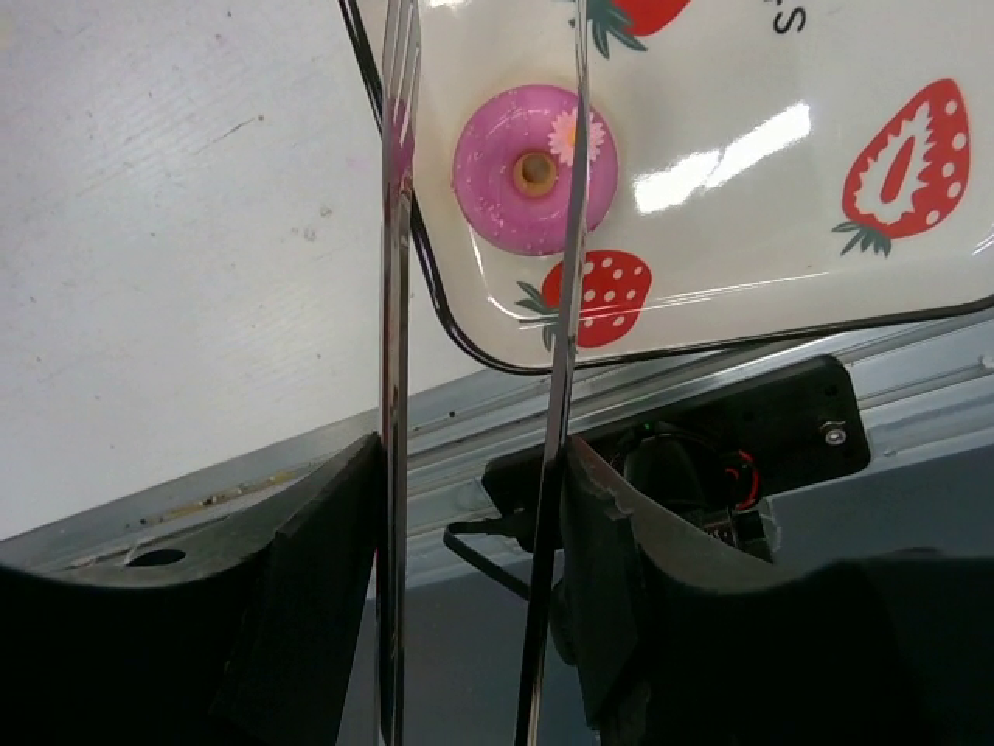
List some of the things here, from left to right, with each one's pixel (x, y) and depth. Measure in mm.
pink donut: [516, 216], 247 mm
white strawberry tray: [786, 167], 251 mm

